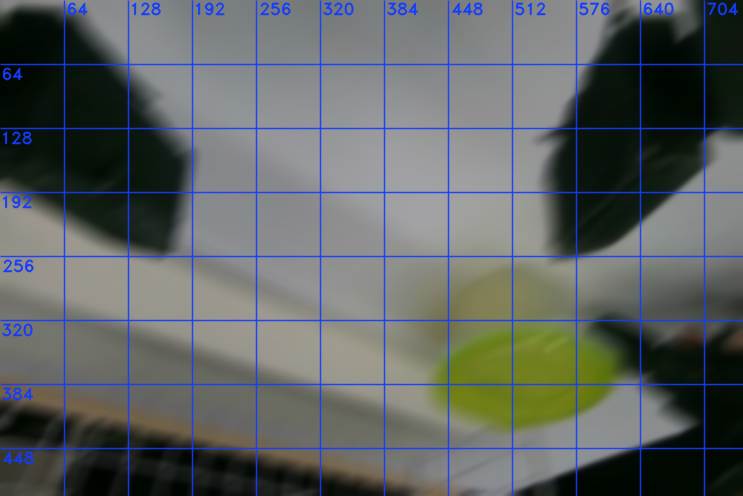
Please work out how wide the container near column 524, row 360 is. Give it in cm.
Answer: 10.3cm
